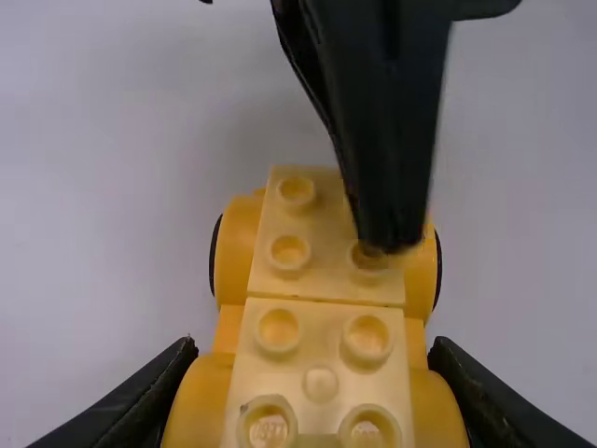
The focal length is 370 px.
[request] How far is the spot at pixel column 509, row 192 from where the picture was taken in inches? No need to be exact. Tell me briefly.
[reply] 6 inches or so.
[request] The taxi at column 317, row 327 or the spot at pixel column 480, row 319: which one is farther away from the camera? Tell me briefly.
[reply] Looks like the spot at pixel column 480, row 319.
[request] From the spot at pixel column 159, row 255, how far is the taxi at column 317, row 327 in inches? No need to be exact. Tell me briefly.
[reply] Somewhere around 3 inches.
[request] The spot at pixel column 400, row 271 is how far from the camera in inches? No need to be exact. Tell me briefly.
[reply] 3 inches, roughly.
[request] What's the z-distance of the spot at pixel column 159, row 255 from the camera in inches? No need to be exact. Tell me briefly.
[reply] I'd estimate 5 inches.
